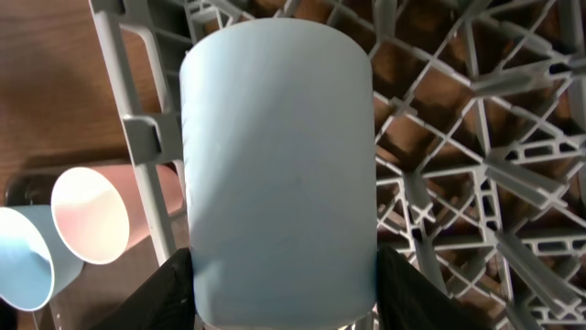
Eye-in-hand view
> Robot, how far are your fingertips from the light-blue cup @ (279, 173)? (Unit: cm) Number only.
3.8
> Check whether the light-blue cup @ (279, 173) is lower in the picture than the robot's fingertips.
no
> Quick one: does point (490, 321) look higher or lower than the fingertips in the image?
lower
